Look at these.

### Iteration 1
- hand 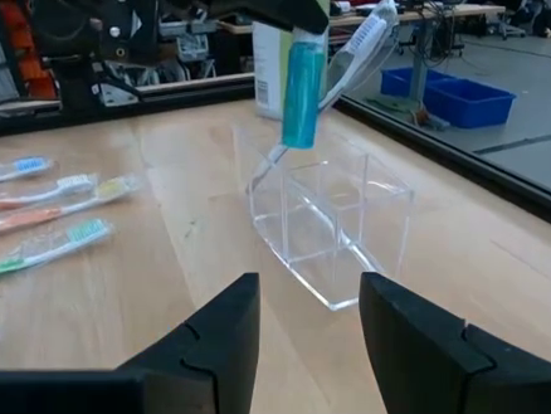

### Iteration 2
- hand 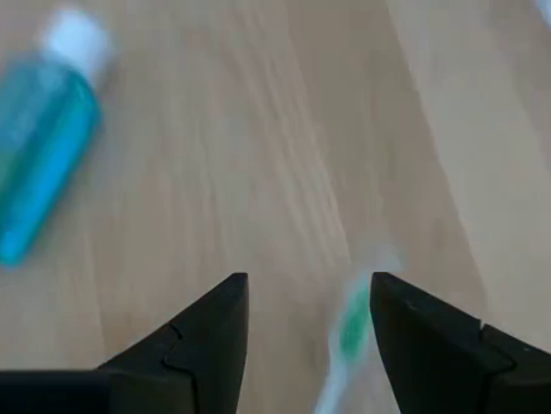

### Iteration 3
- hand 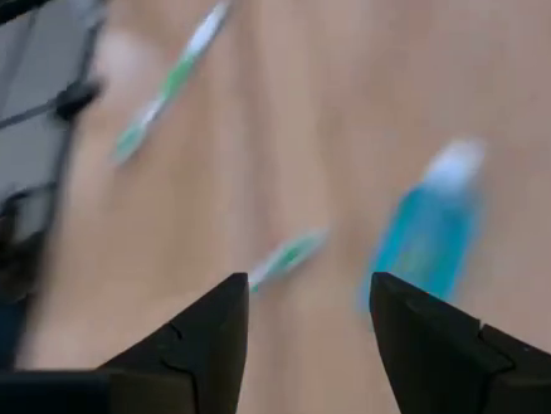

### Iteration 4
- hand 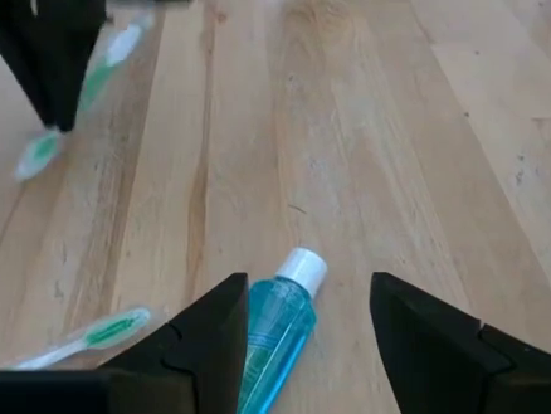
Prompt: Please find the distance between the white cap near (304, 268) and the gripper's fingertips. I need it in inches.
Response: 3.6 in

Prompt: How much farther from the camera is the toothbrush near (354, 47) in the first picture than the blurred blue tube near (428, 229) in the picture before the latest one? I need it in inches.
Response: 4.4 in

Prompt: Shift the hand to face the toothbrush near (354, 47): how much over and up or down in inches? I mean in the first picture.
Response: right 2.1 in; up 2.7 in

